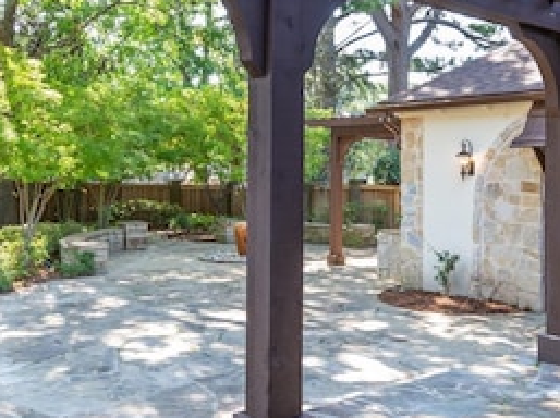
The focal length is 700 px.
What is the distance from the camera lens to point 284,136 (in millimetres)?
3673

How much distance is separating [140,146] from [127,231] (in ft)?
6.52

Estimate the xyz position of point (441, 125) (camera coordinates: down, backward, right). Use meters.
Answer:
(-1.16, -9.80, 2.28)

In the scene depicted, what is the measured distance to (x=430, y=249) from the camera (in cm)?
985

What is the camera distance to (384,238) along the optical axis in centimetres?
1110

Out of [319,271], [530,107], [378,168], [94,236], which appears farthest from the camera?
[378,168]

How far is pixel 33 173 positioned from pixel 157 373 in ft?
18.1

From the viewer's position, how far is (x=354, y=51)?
21.5m

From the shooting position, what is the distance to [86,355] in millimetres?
6289

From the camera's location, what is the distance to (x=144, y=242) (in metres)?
16.8

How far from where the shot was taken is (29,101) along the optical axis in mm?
10523

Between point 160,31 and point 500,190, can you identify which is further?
point 160,31

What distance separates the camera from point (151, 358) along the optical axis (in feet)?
20.3

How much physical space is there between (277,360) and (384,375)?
2.14m

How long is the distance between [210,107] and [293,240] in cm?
1344

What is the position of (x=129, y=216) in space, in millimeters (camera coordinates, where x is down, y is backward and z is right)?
(286, -20294, -4081)

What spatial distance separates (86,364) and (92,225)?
1371 centimetres

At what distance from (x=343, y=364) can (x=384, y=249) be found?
539cm

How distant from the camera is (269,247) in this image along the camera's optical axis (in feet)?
11.9

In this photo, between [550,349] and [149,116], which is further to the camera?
[149,116]

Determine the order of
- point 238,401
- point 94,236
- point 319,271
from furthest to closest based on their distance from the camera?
point 94,236 > point 319,271 > point 238,401

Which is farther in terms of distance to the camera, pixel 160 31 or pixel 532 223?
pixel 160 31

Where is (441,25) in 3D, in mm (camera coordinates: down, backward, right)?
(-5223, -20327, 4689)
